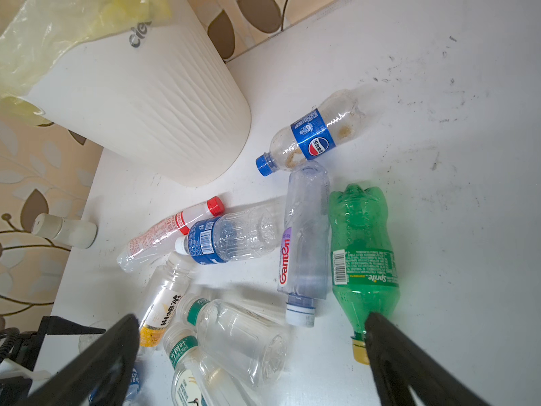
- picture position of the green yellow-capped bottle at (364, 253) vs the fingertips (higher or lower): higher
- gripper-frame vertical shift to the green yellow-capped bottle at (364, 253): 53 mm down
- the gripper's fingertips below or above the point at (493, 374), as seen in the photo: above
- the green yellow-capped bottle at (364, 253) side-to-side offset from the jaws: 107 mm to the right
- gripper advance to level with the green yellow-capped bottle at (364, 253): 107 mm
